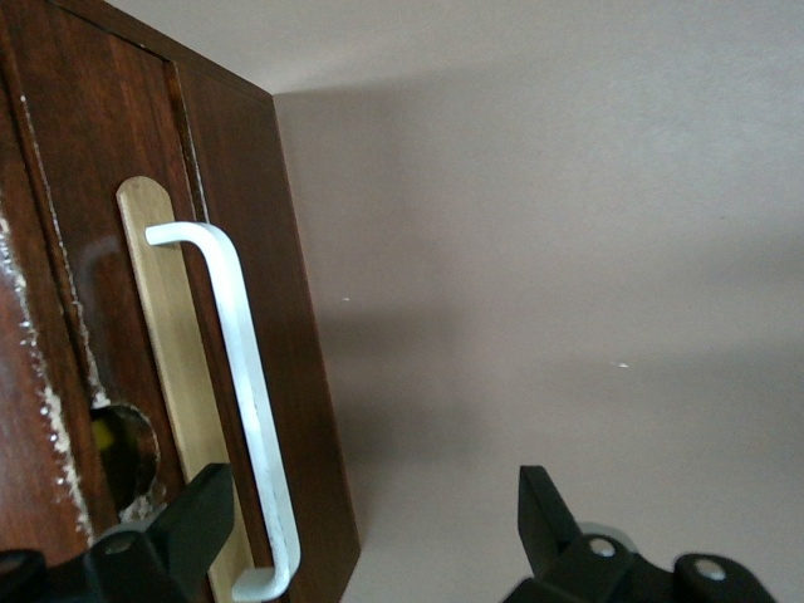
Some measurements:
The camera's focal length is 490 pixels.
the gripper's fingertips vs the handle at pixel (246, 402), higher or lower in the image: Lower.
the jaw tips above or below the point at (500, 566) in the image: Above.
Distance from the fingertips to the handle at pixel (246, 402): 69 mm.
